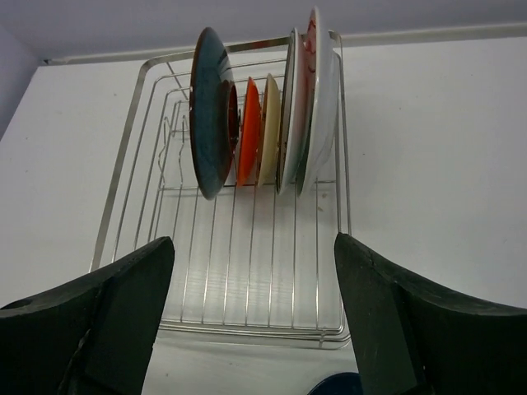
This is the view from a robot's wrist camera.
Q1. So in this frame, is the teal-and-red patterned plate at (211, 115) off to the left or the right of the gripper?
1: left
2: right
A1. 1

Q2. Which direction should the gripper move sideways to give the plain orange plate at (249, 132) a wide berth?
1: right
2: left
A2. 1

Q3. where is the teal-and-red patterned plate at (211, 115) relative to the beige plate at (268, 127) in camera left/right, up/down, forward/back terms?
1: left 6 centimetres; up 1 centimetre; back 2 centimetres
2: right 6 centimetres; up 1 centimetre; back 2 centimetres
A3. 1

